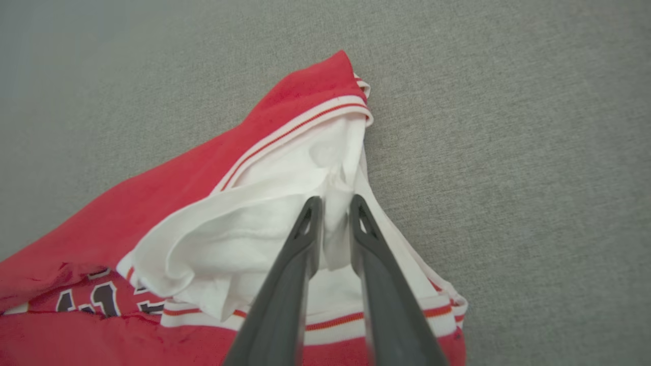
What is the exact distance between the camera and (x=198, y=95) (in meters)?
0.22

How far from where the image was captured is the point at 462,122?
0.15m

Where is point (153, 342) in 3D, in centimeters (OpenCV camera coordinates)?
(-11.0, 10.4, 15.6)

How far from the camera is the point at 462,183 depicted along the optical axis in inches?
5.54

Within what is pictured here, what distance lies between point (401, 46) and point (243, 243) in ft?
0.55

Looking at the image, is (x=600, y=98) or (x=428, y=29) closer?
(x=600, y=98)

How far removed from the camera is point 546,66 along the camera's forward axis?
0.490ft

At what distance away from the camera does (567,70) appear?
145 millimetres

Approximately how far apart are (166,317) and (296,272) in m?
0.12

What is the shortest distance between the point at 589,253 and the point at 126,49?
44.5cm

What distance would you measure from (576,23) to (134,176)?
0.34m

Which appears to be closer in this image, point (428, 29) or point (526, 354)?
point (526, 354)

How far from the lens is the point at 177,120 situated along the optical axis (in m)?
0.21

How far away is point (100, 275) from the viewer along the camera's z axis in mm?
183

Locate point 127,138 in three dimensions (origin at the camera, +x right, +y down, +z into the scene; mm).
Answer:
(-180, -39, 225)

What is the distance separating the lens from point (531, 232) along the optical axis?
0.13 meters

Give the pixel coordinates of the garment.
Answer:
[152,213]

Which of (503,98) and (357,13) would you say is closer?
(503,98)
